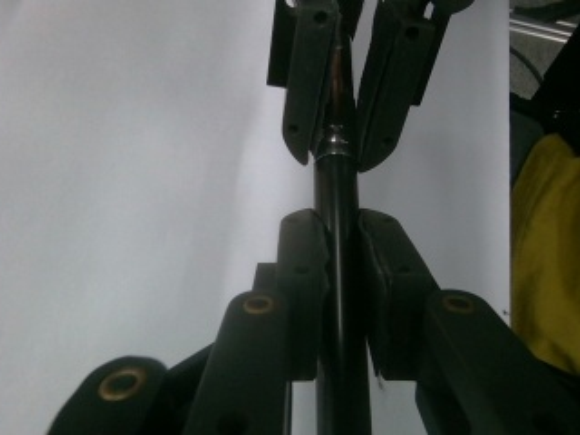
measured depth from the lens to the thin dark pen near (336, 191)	9.1cm
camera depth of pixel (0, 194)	15.5cm
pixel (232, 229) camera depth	16.1cm
